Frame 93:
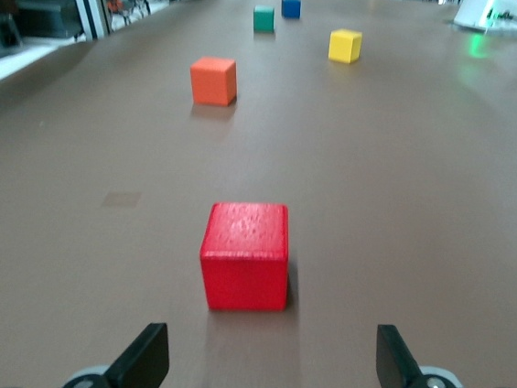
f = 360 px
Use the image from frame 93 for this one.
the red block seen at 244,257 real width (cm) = 4.9
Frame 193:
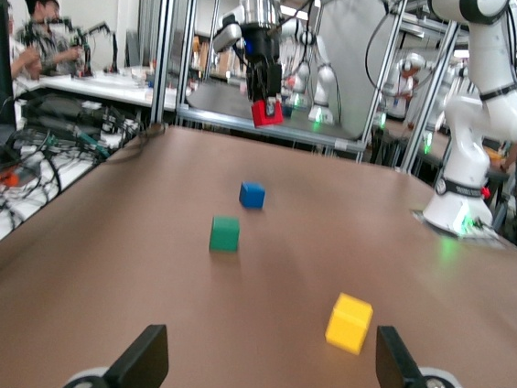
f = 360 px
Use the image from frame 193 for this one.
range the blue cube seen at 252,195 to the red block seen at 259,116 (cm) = 24.3
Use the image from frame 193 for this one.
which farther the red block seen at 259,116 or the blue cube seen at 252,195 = blue cube
